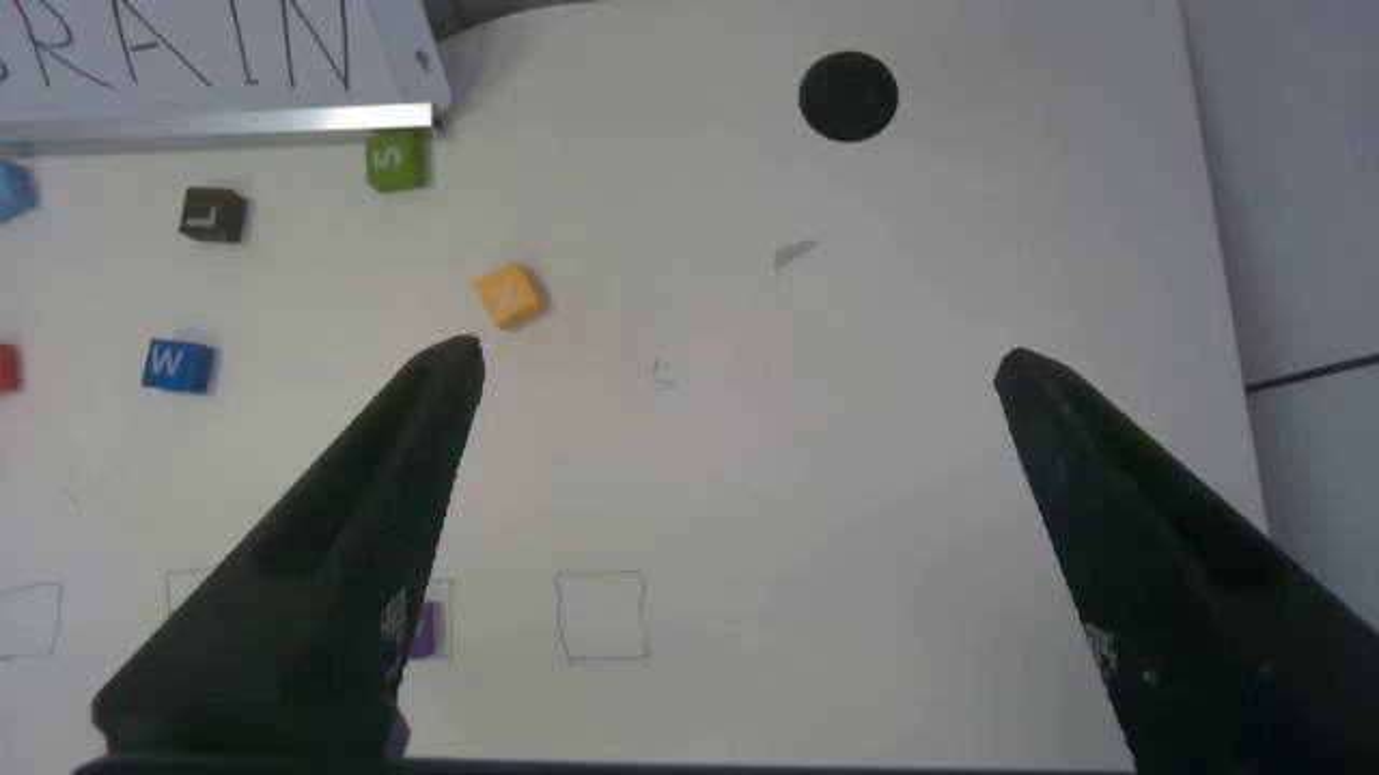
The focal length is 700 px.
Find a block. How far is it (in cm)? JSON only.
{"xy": [505, 289], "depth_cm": 40.1}
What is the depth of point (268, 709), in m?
0.07
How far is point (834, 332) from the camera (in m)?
0.40
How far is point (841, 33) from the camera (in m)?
0.42
